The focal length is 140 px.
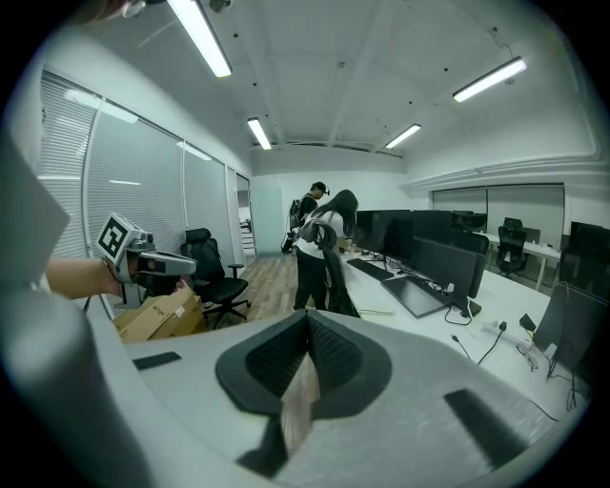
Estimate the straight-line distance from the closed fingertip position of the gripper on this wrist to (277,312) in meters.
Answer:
1.95

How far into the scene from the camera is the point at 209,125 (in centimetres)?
178.0

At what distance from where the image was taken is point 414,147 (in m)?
3.42

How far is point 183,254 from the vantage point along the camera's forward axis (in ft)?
4.45

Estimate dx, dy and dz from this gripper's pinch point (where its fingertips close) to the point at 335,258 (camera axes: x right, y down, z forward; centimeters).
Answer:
(16.8, 5.2, 67.1)

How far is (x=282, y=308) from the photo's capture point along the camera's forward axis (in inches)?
73.58

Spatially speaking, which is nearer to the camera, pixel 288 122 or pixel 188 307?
pixel 188 307

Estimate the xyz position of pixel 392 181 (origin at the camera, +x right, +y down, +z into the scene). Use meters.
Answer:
(2.862, -1.949, 4.212)

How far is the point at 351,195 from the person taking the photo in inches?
52.32

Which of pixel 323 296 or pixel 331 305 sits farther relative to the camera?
pixel 323 296

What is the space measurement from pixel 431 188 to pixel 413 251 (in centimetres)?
392.4

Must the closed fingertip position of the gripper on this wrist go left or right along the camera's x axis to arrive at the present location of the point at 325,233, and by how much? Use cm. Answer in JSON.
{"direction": "right", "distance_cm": 13.0}

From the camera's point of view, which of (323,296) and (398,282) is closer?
(398,282)

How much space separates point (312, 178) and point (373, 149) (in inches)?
91.16

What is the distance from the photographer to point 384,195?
166.61 inches

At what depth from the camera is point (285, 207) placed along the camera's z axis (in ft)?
13.89

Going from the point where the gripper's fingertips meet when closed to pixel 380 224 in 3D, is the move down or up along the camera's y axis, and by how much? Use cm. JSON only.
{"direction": "up", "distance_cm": 17.8}

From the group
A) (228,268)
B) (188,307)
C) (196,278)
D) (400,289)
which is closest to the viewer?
(400,289)

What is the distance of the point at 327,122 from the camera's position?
122.92 inches

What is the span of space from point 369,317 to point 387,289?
27.9cm

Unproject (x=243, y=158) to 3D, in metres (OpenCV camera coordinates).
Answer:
(-1.725, -2.214, 3.439)

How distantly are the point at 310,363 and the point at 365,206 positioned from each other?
4265mm

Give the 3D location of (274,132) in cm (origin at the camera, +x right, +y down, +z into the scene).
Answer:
(-92.2, -310.5, 356.7)

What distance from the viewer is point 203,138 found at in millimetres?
1714

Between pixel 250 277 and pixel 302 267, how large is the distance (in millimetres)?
1875

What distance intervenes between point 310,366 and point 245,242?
3996 mm

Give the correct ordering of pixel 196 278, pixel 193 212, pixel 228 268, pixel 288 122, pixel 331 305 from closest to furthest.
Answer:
pixel 331 305 < pixel 196 278 < pixel 193 212 < pixel 228 268 < pixel 288 122
